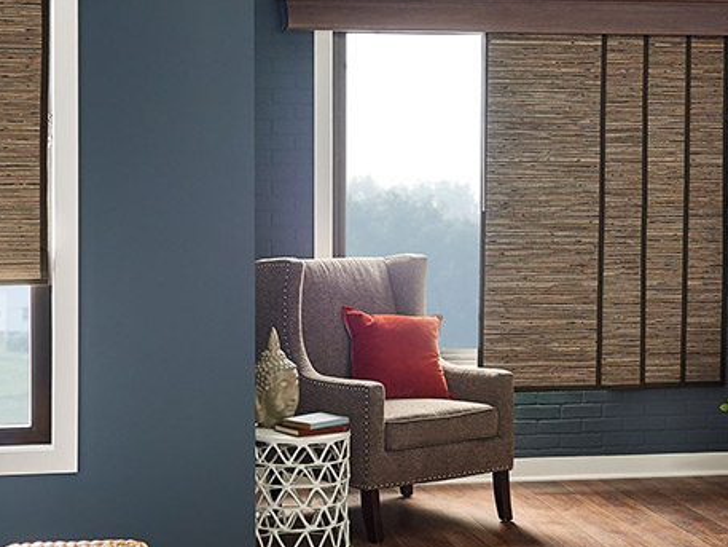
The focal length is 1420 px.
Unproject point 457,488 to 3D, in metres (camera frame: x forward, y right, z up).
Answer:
(6.39, 0.42, -0.97)

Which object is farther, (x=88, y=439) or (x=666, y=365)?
(x=666, y=365)

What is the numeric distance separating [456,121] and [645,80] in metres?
0.89

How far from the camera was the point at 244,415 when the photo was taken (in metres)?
4.76

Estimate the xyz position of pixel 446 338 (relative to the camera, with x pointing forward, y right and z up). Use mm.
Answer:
(6570, 384, -302)

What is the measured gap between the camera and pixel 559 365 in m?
6.49

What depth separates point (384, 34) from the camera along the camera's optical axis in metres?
6.38

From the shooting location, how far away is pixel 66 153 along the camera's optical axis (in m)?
4.57

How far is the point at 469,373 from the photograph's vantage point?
579 centimetres

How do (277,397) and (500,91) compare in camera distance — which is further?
(500,91)

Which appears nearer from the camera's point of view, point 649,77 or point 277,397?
point 277,397

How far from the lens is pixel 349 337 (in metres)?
5.92

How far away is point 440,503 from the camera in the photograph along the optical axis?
6096mm

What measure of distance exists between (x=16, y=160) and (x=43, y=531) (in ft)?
3.93

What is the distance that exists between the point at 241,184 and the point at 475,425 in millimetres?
1509

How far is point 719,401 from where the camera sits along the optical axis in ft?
21.9

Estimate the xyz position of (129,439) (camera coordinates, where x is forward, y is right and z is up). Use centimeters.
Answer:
(467, -76, -54)

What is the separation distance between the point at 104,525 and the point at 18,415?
462 millimetres

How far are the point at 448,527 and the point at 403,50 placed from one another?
2158mm

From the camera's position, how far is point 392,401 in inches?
225

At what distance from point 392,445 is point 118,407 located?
3.86 feet
